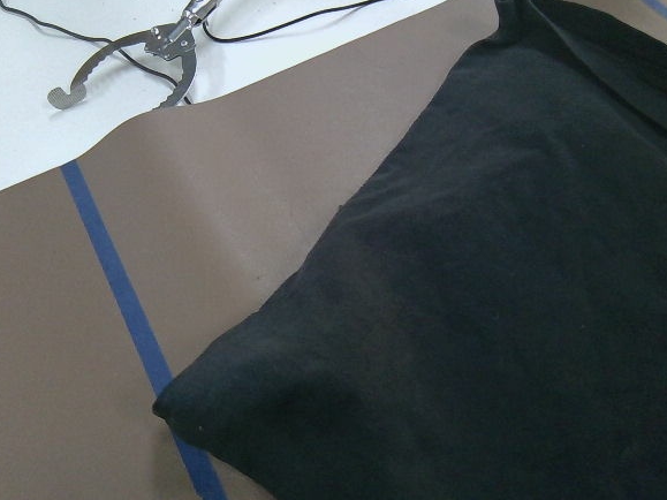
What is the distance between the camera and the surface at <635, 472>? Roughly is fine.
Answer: Approx. 213 mm.
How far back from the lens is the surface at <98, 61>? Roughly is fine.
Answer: Approx. 507 mm.
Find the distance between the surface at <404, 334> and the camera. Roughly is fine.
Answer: Approx. 249 mm.
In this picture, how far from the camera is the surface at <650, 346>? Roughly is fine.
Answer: Approx. 240 mm.
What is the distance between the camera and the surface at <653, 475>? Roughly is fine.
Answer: Approx. 212 mm.
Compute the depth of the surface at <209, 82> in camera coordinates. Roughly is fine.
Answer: Approx. 509 mm.
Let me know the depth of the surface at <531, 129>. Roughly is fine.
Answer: Approx. 313 mm.
